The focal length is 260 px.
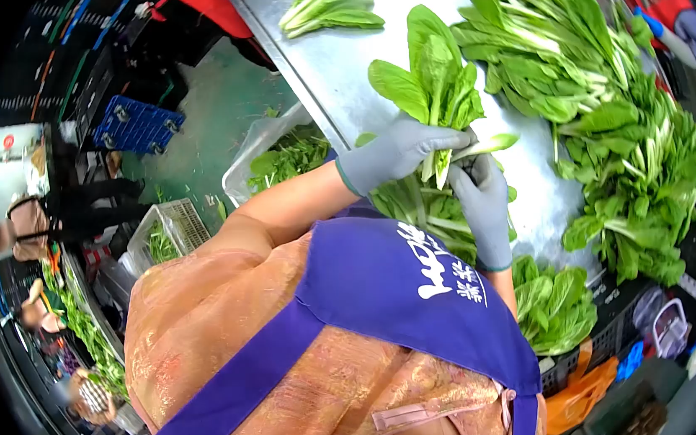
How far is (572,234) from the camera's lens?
407 mm

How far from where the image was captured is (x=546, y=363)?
35.7 centimetres

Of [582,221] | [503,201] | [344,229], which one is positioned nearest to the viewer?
[344,229]

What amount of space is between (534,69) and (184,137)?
1855mm

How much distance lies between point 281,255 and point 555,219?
1.793 feet

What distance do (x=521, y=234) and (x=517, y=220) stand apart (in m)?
0.034

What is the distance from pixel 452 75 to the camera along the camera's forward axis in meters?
0.244

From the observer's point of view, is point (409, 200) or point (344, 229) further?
point (409, 200)

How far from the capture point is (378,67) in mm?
245

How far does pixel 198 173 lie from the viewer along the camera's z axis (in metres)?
1.484

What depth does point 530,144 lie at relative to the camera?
0.411 m

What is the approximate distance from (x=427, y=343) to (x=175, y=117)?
1.902 m

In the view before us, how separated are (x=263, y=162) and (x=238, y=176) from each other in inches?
5.23

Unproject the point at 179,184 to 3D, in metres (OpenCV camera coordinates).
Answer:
(-1.191, -0.231, 1.527)

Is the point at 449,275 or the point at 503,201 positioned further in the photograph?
the point at 503,201

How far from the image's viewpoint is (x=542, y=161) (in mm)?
405

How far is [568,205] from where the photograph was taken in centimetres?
40.7

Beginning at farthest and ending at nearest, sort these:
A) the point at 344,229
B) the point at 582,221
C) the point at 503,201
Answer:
1. the point at 582,221
2. the point at 503,201
3. the point at 344,229

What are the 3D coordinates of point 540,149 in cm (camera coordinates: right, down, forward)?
(38.9, -14.2, 40.4)

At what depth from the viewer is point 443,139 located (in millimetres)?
267

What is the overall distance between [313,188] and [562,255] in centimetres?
55.0

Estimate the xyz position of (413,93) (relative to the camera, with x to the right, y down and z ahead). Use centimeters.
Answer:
(7.0, -13.6, 25.2)
